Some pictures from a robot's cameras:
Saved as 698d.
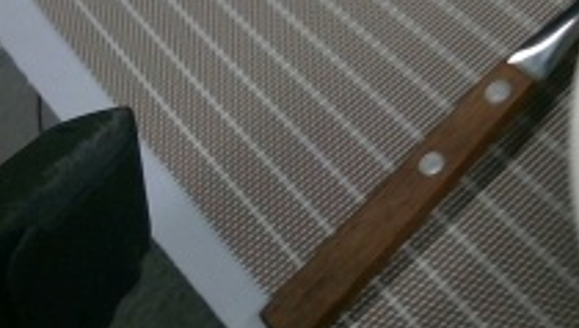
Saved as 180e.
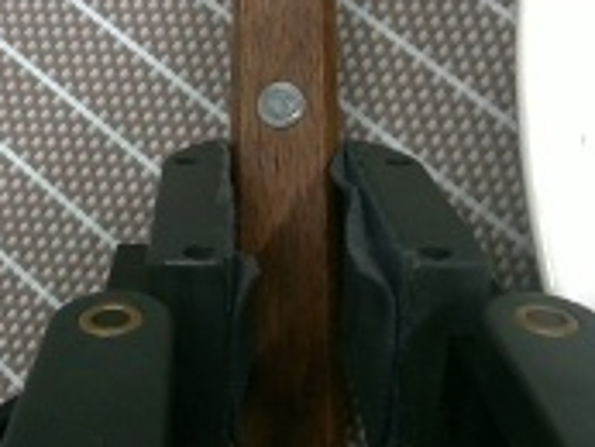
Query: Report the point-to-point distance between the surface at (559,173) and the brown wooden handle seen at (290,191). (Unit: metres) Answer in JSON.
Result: {"result_m": 0.04}
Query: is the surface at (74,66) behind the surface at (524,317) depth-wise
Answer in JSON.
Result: {"result": true}
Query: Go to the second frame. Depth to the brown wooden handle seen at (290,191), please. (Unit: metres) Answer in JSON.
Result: {"result_m": 0.10}
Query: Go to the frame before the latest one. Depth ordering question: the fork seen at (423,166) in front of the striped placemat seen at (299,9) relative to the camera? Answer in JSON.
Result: {"result": true}
